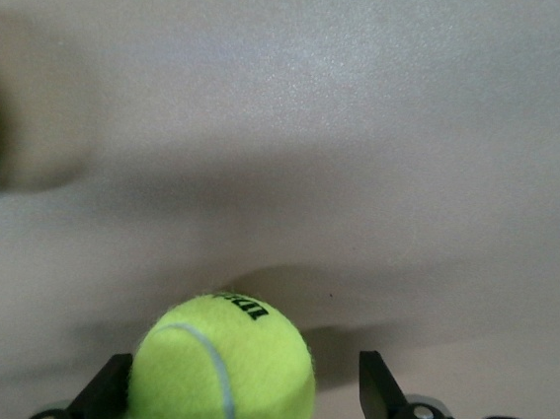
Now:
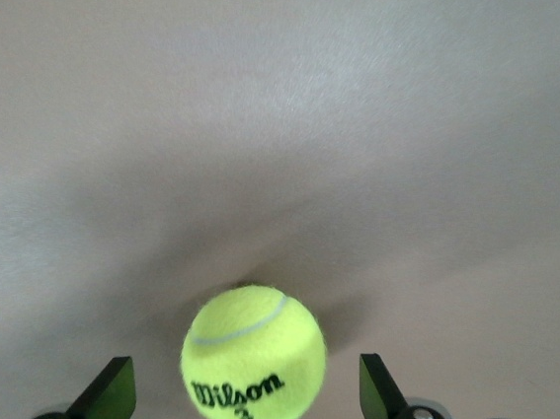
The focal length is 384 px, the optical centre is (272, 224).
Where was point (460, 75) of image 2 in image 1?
out of view
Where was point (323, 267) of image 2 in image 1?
[43, 47]
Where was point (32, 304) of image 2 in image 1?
out of view
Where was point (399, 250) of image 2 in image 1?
[159, 46]
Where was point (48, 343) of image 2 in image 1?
out of view
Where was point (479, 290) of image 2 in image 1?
[273, 139]
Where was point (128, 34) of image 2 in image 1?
out of view
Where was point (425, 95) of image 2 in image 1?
out of view
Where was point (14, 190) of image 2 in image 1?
out of view
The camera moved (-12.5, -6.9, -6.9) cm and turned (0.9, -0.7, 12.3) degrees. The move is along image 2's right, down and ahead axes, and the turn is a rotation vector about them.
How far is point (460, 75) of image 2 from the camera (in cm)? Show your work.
Match in image 1: out of view, so can't triangulate
Depth by eye ≈ 19.3 cm
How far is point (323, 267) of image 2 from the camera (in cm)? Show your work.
Match in image 1: (43, 47)
Lens distortion: small
Corrected for the turn = (43, 47) rotated by (-0.9, 0.7, -12.3) degrees = (19, 107)
Parallax in x = 19 - 323 = -304 px
Pixels from centre = 19 - 272 = -253 px
Depth = (focal length * move right - pixels from centre * move ahead) / parallax = (384 * (-12.5) - (-253) * (-6.9)) / (-304) = (-4800 - 1745.7) / (-304) = -6545.7 / (-304) = 21.5 cm
